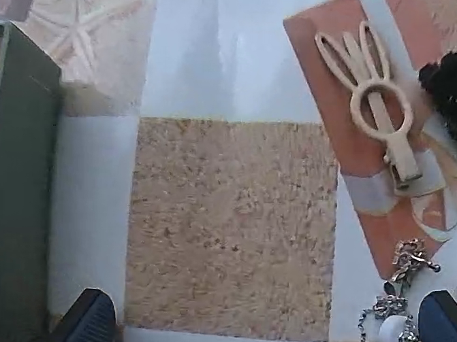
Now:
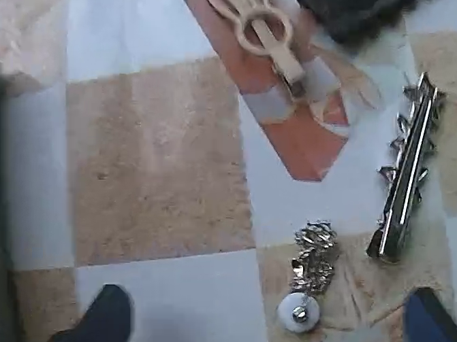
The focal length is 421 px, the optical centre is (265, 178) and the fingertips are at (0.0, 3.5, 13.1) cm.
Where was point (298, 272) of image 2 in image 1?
out of view
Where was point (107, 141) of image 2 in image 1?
[181, 195]
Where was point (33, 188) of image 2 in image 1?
[87, 228]
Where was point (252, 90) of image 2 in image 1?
[354, 172]
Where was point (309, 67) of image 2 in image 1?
[420, 160]
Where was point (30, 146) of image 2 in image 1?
[88, 179]
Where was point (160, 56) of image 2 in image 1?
[256, 109]
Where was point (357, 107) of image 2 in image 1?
out of view
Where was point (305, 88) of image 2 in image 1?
[412, 183]
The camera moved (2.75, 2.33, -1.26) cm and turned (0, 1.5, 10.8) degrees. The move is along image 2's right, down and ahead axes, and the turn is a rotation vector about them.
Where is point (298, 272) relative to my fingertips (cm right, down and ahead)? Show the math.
Match in image 1: out of view, so can't triangulate
Depth ~ 13.1 cm
Right of the camera = (x - centre x) * depth / focal length = (298 - 265) * 13.1 / 421 = 1.0 cm
Down from the camera = (y - centre y) * depth / focal length = (272 - 178) * 13.1 / 421 = 2.9 cm
From the fingertips = (right, down, depth) - fingertips = (1.0, 2.9, 13.1) - (0.0, 3.5, 13.1) = (1.0, -0.6, 0.0) cm
Would the fingertips close on that exact spot? yes
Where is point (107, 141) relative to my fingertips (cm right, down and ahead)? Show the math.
Match in image 1: (181, 195)
Lens distortion: small
With the camera's turn undone = (181, 195) rotated by (0, -1.5, -10.8) degrees = (174, 212)
Parallax in y = 212 - 141 = 71 px
Pixels from centre = 212 - 178 = 34 px
Depth = (focal length * move down - pixels from centre * move ahead) / parallax = (421 * 2.33 - 34 * (-1.26)) / 71 = (980.93 - (-42.84)) / 71 = 1023.77 / 71 = 14.4 cm
Right of the camera ~ -5.7 cm
Down from the camera ~ -1.4 cm
From the fingertips = (right, down, depth) - fingertips = (-5.7, -1.4, 14.4) - (0.0, 3.5, 13.1) = (-5.7, -4.9, 1.3) cm
Would the fingertips close on that exact spot? no
